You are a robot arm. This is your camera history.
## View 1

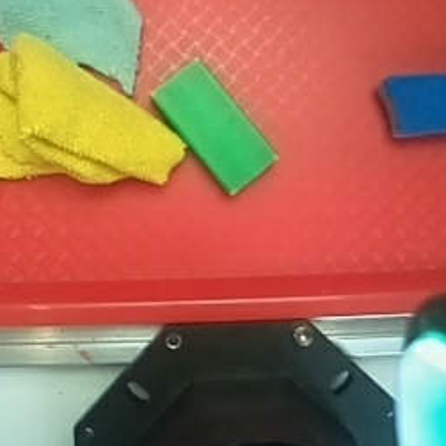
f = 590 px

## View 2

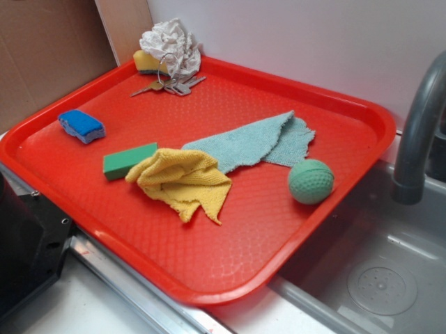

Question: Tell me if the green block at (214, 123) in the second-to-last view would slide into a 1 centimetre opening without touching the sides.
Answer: no

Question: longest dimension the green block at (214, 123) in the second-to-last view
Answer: 6.0 centimetres

